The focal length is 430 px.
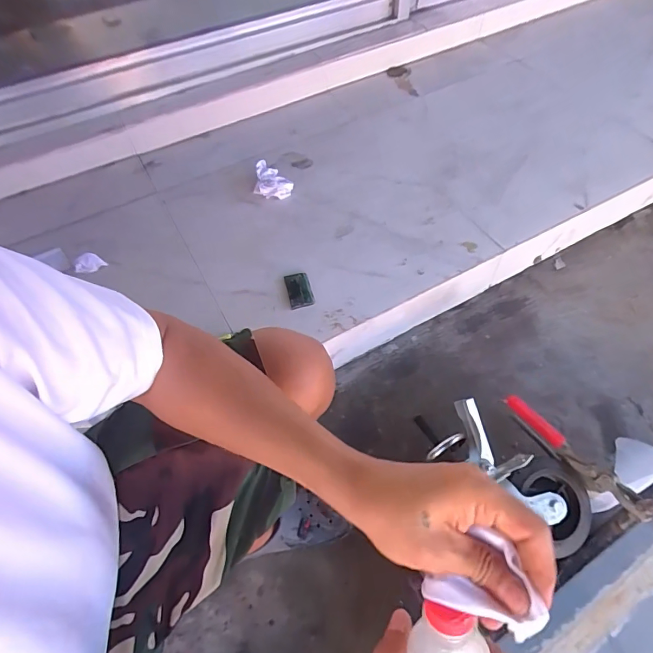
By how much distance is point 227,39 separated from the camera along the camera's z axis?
4.067 ft

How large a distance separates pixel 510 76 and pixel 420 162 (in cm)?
53.9

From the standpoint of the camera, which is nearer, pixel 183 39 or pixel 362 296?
pixel 362 296

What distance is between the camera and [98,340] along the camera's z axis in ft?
1.10

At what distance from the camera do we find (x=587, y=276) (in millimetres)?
1109

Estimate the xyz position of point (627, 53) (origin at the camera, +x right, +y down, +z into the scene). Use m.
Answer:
(1.032, -0.934, 1.479)

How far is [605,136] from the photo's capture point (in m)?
1.27

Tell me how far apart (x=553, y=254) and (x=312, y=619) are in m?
1.03

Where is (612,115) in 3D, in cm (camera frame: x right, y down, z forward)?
(89.1, -65.8, 134.7)

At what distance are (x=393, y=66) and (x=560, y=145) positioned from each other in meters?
0.63

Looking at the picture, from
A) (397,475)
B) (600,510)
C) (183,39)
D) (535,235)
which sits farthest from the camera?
(183,39)

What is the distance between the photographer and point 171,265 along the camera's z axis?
3.320 ft

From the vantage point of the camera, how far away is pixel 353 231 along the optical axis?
1.04m

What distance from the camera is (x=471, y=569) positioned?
26.7cm

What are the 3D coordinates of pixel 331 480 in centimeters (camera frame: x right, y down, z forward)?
(0.4, 10.9, 30.5)

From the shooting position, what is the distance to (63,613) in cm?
31.5

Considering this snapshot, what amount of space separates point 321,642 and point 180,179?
42.81 inches

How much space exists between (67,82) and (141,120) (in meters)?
0.18

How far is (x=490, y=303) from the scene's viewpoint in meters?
1.08

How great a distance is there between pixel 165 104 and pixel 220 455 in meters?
1.18

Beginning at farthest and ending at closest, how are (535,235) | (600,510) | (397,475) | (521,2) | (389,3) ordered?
(521,2), (389,3), (535,235), (600,510), (397,475)

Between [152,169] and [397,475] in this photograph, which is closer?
[397,475]

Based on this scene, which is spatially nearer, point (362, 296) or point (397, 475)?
point (397, 475)
